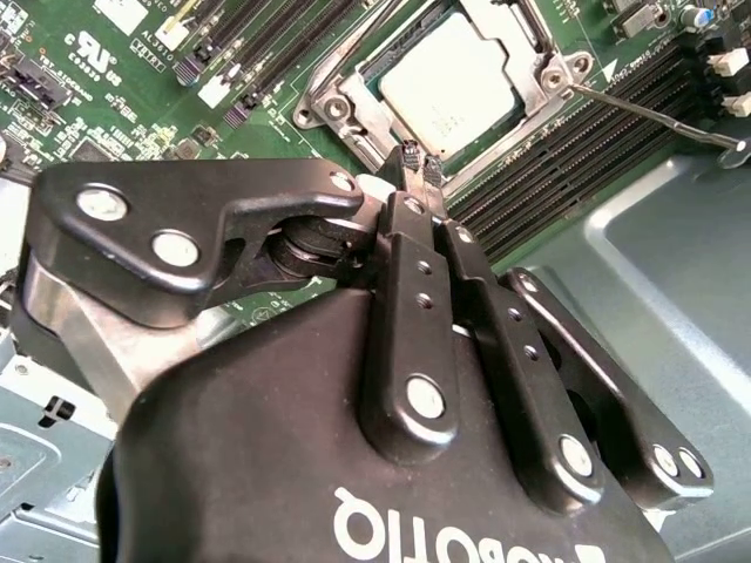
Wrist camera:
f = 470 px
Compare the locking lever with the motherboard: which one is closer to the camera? The locking lever
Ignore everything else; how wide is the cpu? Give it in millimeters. Approximately 42 mm
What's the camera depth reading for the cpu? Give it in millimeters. Approximately 171 mm
